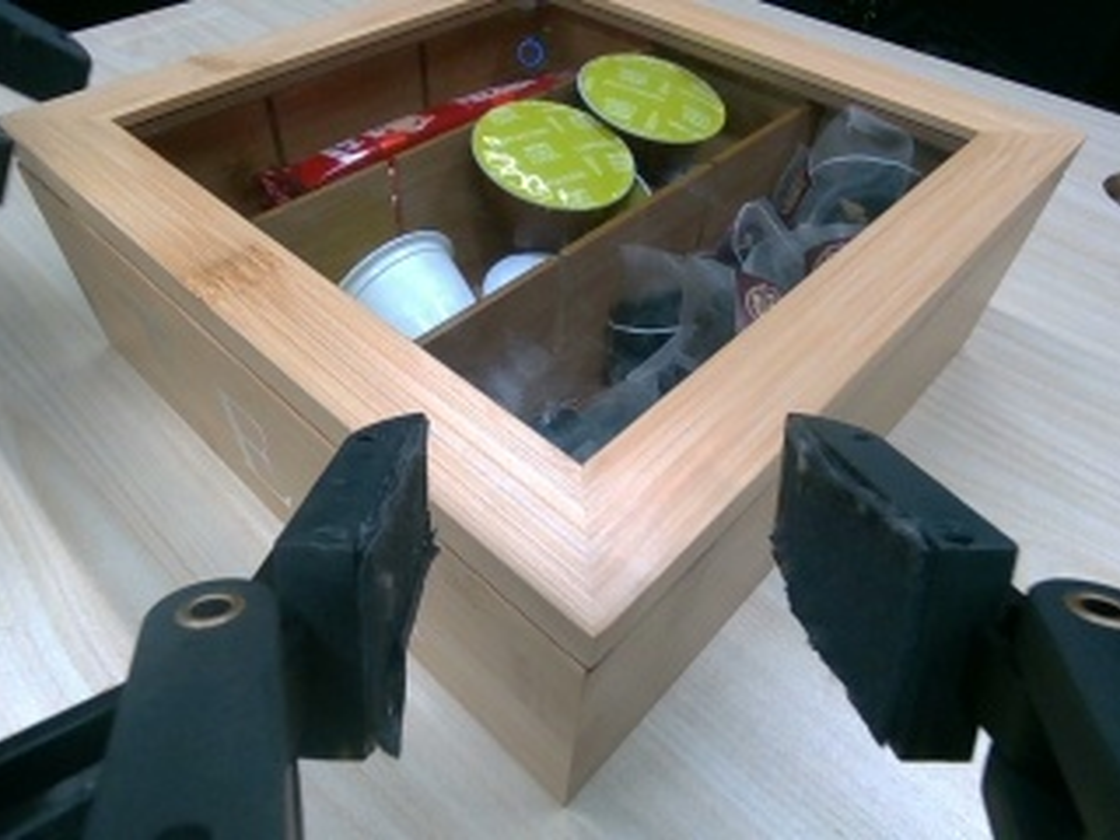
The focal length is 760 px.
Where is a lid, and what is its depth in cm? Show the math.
Position in the image: (551, 155)
Endpoints: (474, 155), (631, 155)
Apparent size = 631 - 474 = 157 px
True size ≈ 5.3 cm
Depth = focal length * true size / apparent size = 760 * 5.3 / 157 = 25.7 cm
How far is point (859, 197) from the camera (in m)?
0.237
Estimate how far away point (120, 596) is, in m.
0.212
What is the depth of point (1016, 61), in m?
1.662
